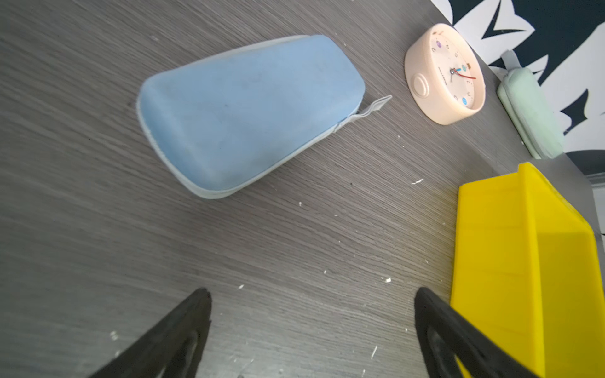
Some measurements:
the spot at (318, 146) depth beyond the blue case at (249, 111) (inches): 2.6
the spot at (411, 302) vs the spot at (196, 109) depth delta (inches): 3.8
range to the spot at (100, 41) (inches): 5.4
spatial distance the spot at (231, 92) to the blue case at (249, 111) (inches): 0.6
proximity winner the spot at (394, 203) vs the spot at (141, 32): spot at (141, 32)
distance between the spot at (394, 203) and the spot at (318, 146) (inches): 4.1
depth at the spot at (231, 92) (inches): 5.1
